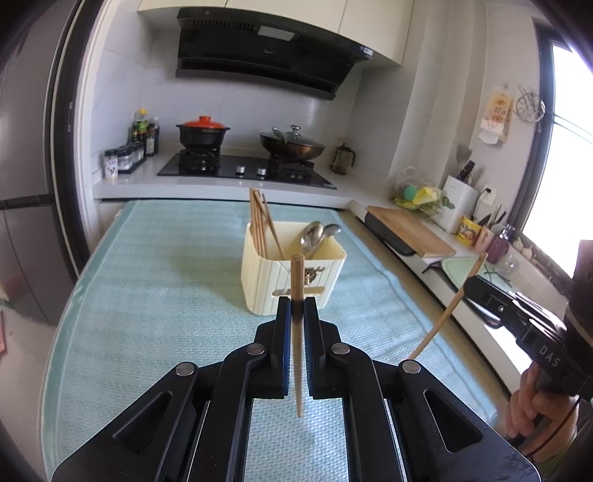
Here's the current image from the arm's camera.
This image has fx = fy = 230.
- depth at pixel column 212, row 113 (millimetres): 1035
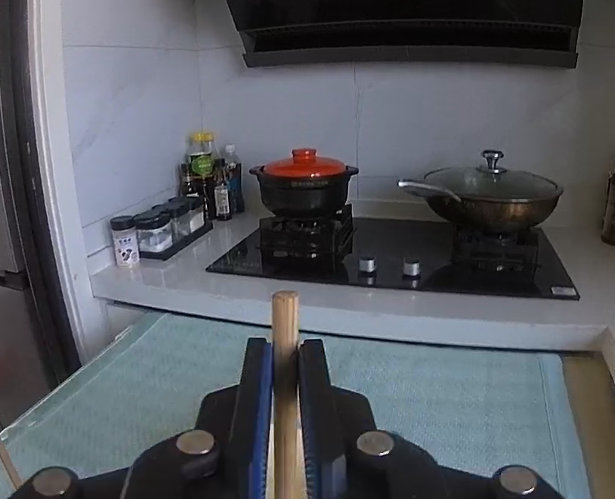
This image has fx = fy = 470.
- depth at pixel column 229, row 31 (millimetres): 1248
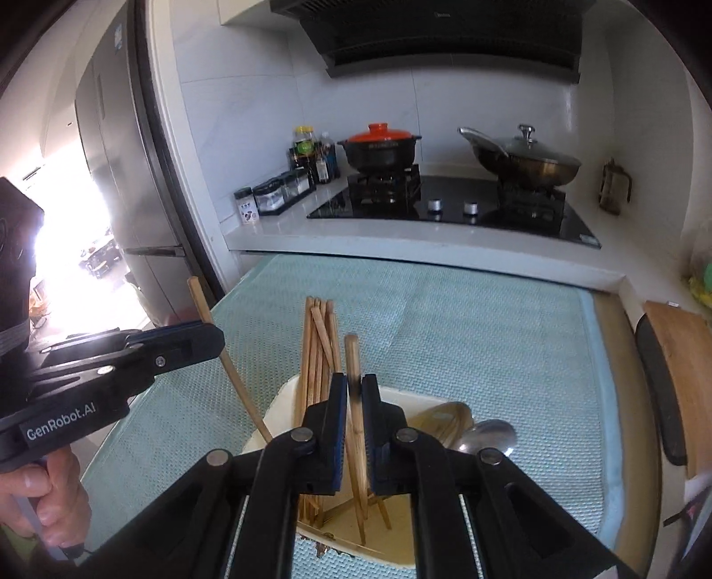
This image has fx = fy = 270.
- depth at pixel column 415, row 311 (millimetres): 450
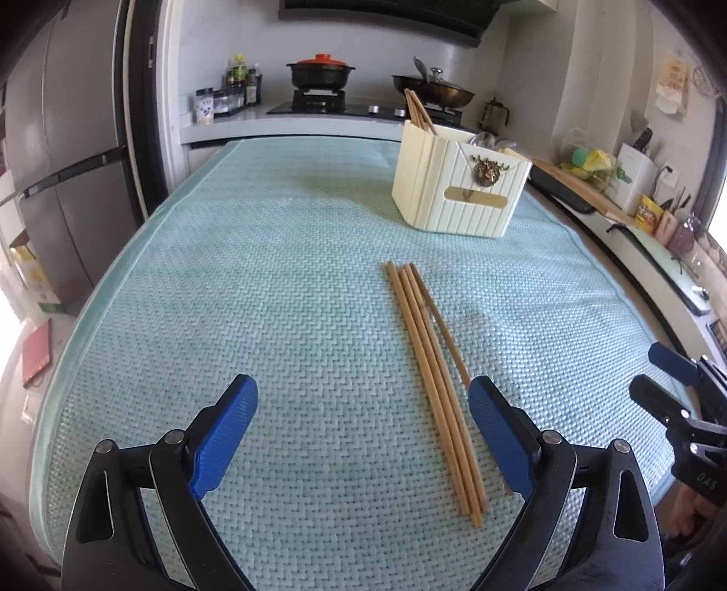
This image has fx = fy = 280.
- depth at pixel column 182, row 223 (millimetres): 306
